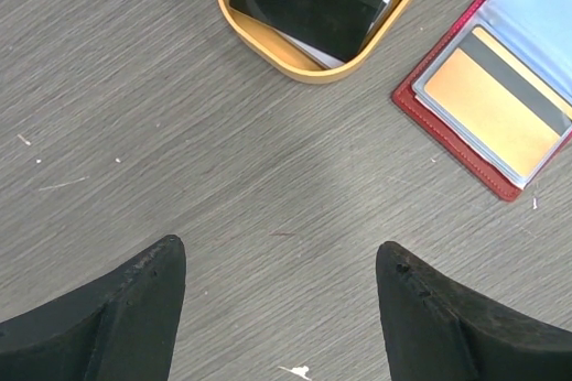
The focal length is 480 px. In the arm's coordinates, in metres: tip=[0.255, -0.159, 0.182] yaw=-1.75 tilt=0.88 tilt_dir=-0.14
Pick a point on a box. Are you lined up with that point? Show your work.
Box: pixel (265, 44)
Where the gripper would land if lowered vertically: (295, 215)
Offset right in the picture ≈ -0.017 m
Offset up in the picture ≈ 0.108 m
Picture right, in the arm's axes = (cos(yaw), sin(yaw)) = (cos(-1.75), sin(-1.75)) = (-0.178, -0.984)
Picture up, in the arm's axes = (-sin(yaw), cos(yaw)) = (0.984, -0.178)
Move = offset right · picture right + offset up · picture up = -0.017 · (-0.178, -0.984) + 0.108 · (0.984, -0.178) = (0.109, -0.002) m
New position = tip + move = (0.255, -0.159) + (0.109, -0.002) = (0.364, -0.161) m
Length of the move = √(0.109² + (-0.002)²) = 0.109 m
Lined up (within 0.02 m)? 0.109 ≥ 0.02, so no
